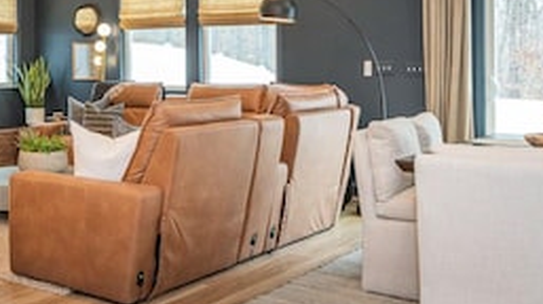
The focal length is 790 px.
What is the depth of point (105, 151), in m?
3.957
